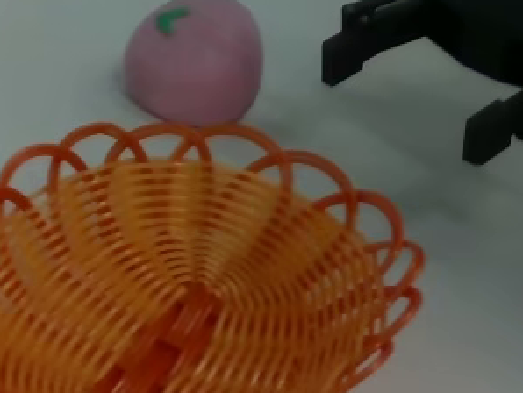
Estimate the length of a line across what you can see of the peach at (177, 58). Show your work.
True span ≈ 6.0 cm
Opposite edges: (123, 58), (262, 58)
Span in pixels = 262 - 123 = 139 px
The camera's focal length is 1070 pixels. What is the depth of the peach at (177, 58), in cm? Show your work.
Distance = focal length · true span / span in pixels = 1070 · 6.0 / 139 = 46.2 cm
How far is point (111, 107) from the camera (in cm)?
46.7
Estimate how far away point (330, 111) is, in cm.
51.3
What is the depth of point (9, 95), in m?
0.46
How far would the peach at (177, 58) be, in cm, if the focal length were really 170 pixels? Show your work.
Distance = focal length · true span / span in pixels = 170 · 6.0 / 139 = 7.3 cm
